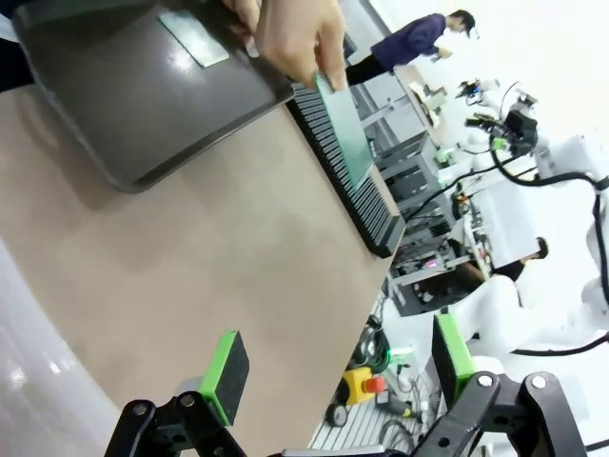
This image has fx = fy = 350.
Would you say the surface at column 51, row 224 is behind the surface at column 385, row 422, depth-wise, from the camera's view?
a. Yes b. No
b.
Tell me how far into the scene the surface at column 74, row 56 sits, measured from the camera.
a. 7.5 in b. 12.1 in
b.
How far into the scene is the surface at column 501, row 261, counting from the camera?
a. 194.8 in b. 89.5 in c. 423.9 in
b.
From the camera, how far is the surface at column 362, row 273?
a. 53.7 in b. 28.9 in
b.
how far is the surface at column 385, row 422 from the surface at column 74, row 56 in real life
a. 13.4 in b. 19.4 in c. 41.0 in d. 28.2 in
c.
